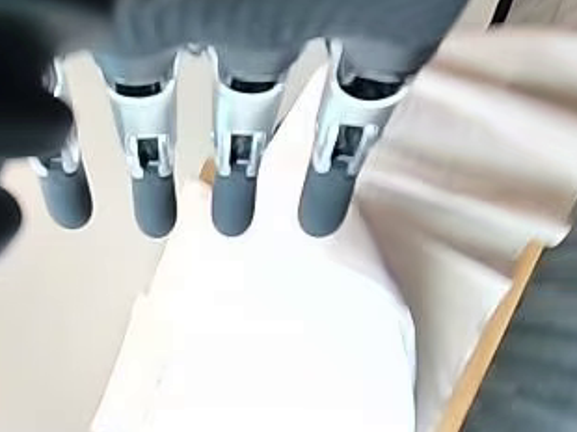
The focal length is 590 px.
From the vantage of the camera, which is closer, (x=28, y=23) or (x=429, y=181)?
(x=28, y=23)

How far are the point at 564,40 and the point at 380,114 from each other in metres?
0.710

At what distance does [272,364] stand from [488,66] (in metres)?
0.412

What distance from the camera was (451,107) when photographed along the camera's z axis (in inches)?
30.02

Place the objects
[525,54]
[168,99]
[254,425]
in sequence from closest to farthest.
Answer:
[168,99] → [254,425] → [525,54]

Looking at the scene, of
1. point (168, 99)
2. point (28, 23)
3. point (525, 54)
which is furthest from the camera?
point (525, 54)

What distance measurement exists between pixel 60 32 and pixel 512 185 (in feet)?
2.423

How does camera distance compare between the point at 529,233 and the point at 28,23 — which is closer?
the point at 28,23

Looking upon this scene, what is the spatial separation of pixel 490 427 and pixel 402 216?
55.5 centimetres

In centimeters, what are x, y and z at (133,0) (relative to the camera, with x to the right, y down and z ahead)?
(-2.0, -2.7, 7.8)

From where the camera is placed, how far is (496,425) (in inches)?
42.30

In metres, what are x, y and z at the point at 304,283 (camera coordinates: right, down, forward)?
(0.018, 0.077, 0.681)

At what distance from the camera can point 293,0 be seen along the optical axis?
0.090 m

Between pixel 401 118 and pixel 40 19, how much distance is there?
717 mm

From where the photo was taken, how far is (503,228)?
73.7cm

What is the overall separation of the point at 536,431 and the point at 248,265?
22.82 inches

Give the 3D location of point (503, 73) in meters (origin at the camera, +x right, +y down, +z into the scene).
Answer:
(0.230, -0.151, 0.766)

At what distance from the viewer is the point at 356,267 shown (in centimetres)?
67.0

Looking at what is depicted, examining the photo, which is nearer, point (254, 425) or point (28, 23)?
point (28, 23)

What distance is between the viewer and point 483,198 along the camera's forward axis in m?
0.737

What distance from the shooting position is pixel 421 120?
0.760 m

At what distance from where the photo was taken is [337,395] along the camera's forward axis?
669mm

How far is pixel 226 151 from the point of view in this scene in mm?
158
